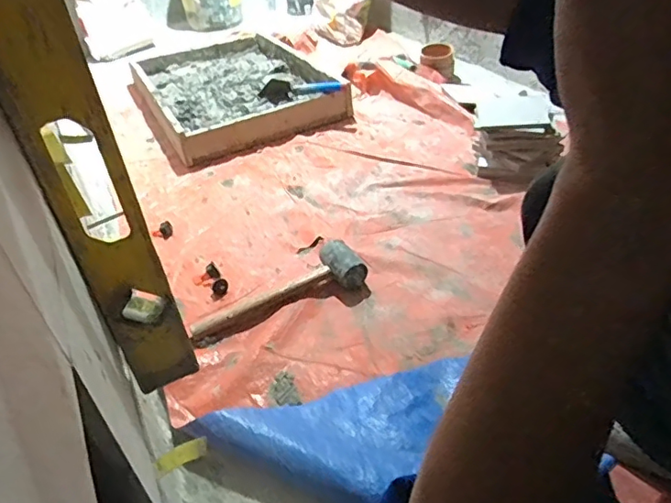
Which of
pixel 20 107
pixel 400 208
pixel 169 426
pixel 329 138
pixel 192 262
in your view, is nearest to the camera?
pixel 20 107

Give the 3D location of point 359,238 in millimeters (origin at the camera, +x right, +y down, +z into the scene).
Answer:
(53, -28, 1190)

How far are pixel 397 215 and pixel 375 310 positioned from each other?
0.32 metres

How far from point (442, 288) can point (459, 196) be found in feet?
1.12

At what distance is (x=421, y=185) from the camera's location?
136.3 cm

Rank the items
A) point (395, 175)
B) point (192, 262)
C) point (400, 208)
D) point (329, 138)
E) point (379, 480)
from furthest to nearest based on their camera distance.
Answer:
1. point (329, 138)
2. point (395, 175)
3. point (400, 208)
4. point (192, 262)
5. point (379, 480)

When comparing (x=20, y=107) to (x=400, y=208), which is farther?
(x=400, y=208)

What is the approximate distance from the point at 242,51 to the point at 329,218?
1228 mm

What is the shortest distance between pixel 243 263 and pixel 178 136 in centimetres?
52.3

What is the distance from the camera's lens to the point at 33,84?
0.31 m

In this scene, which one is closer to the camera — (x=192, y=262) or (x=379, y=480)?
(x=379, y=480)

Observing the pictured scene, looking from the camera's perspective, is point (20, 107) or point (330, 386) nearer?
point (20, 107)

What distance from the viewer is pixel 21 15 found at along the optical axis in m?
0.29

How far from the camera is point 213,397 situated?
2.846 feet

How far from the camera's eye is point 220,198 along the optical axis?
135.8 centimetres

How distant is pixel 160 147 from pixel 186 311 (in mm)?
757

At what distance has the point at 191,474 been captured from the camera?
2.515 ft

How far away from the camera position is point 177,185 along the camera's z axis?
142.7 cm

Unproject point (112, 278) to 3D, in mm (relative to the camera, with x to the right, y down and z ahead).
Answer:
(-168, 21, 403)

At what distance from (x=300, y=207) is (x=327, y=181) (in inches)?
4.96

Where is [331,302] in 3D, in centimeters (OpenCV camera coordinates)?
(-0.8, 9.6, 102.2)

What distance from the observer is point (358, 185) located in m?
1.36

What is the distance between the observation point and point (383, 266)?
3.623 ft
